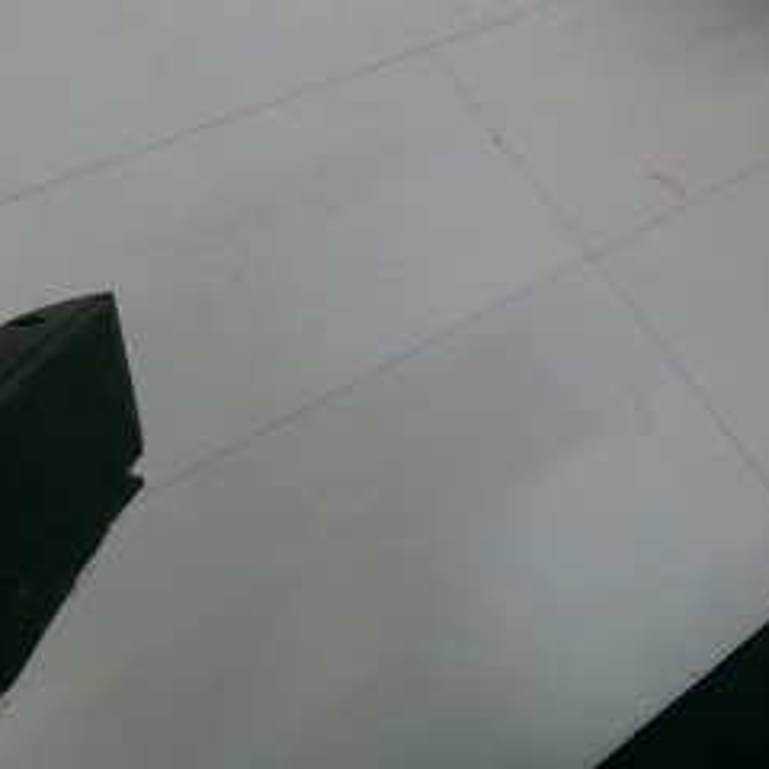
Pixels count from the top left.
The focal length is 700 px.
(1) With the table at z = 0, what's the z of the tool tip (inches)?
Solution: 3.0 inches
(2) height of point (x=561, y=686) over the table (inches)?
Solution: 0.0 inches
